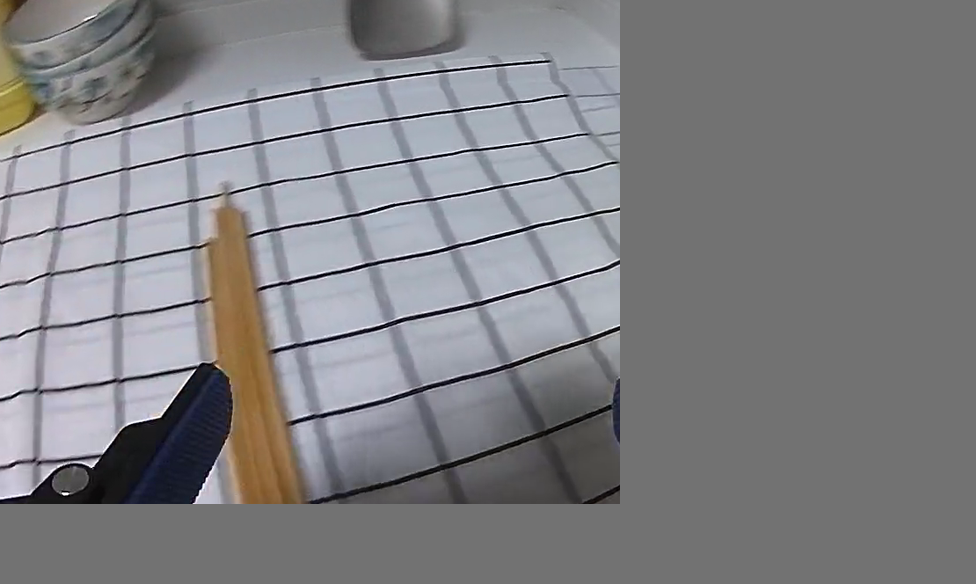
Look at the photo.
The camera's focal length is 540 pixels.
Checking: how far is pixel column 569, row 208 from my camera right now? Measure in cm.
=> 30.0
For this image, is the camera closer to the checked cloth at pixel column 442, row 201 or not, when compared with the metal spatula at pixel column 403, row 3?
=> Yep.
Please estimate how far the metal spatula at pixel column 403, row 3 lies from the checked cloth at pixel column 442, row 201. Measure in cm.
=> 18.4
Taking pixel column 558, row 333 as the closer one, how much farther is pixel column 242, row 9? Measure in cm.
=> 20.7
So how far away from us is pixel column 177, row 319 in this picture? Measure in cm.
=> 27.6
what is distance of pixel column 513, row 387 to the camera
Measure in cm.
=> 23.3
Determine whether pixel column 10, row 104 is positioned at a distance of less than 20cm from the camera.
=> Nope.
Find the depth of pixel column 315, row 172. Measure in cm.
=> 34.0
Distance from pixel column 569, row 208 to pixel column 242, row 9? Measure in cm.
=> 33.5
